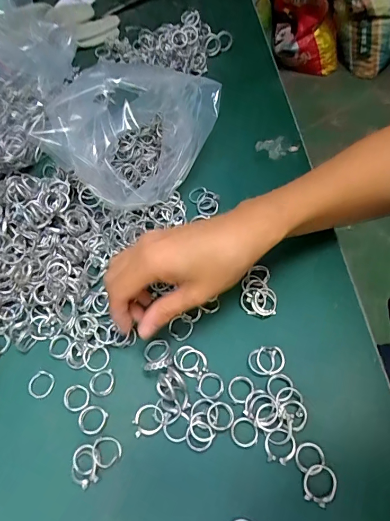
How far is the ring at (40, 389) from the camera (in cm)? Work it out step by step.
Opposite edges: (41, 370), (41, 399)
Actual size ~ 2.3 cm
Size in the image = 399 - 370 = 29 px
Focal length ~ 400 px
Depth = focal length * actual size / size in the image = 400 * 2.3 / 29 = 31.7 cm
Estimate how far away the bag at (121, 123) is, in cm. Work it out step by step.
Opposite edges: (191, 75), (110, 207)
Actual size ~ 15.5 cm
Size in the image = sqrt((191 - 110)**2 + (207 - 75)**2) = 155 px
Depth = focal length * actual size / size in the image = 400 * 15.5 / 155 = 40.0 cm
